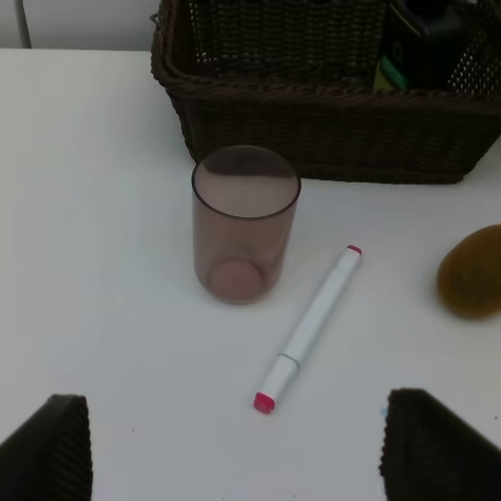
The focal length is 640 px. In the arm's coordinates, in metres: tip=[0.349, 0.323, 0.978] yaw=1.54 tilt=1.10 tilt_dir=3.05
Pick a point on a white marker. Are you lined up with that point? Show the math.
White marker: pixel (290, 359)
Where the gripper would land if lowered straight down: below the picture
Offset right in the picture: about 0.073 m
Offset up in the picture: about 0.170 m
Picture right, in the arm's axes = (cos(yaw), sin(yaw)) = (cos(1.54), sin(1.54)) = (0.031, 1.000)
Picture up, in the arm's axes = (-sin(yaw), cos(yaw)) = (-1.000, 0.031)
Move = offset right * picture right + offset up * picture up = 0.073 * (0.031, 1.000) + 0.170 * (-1.000, 0.031) = (-0.168, 0.078) m
Goal = tip + move = (0.349, 0.323) + (-0.168, 0.078) = (0.181, 0.401) m
Length of the move = sqrt((-0.168)^2 + 0.078^2) = 0.185 m
Lined up (within 0.02 m)? 0.185 >= 0.02, so no
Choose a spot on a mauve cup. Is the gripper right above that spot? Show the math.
Mauve cup: pixel (246, 187)
Where the gripper would land if lowered straight down: below the picture
Offset right in the picture: about 0.036 m
Offset up in the picture: about 0.258 m
Picture right, in the arm's axes = (cos(yaw), sin(yaw)) = (cos(1.54), sin(1.54)) = (0.031, 1.000)
Picture up, in the arm's axes = (-sin(yaw), cos(yaw)) = (-1.000, 0.031)
Move = offset right * picture right + offset up * picture up = 0.036 * (0.031, 1.000) + 0.258 * (-1.000, 0.031) = (-0.257, 0.044) m
Goal = tip + move = (0.349, 0.323) + (-0.257, 0.044) = (0.092, 0.367) m
Length of the move = sqrt((-0.257)^2 + 0.044^2) = 0.261 m
Lined up (within 0.02 m)? 0.261 >= 0.02, so no
